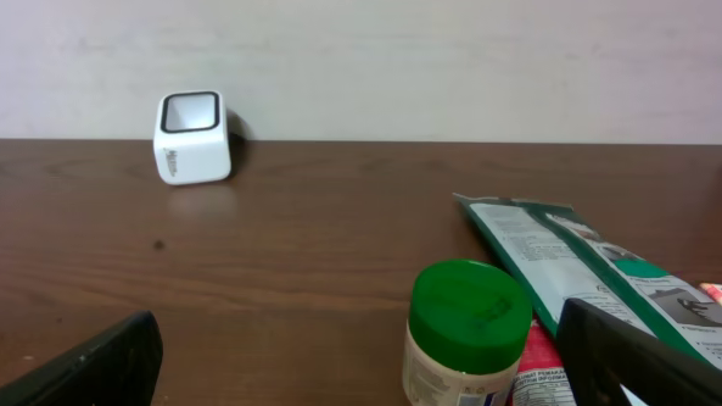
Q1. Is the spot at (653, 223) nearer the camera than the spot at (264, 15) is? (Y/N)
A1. Y.

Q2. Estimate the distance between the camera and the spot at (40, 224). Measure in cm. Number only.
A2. 42.2

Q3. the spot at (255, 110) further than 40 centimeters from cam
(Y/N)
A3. Y.

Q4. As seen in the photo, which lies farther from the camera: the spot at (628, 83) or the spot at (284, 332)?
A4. spot at (628, 83)

